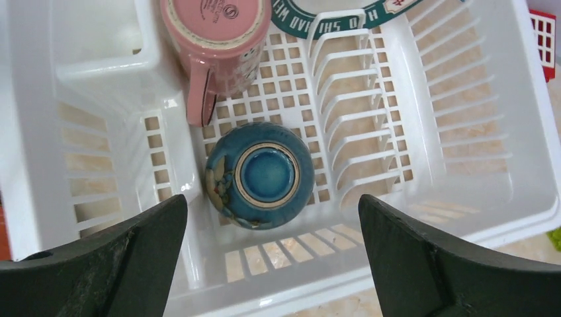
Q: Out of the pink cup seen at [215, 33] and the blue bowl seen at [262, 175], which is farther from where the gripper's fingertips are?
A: pink cup
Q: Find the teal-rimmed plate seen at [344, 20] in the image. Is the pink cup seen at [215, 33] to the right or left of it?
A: left
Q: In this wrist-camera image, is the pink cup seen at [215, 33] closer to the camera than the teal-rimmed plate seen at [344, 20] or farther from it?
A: closer
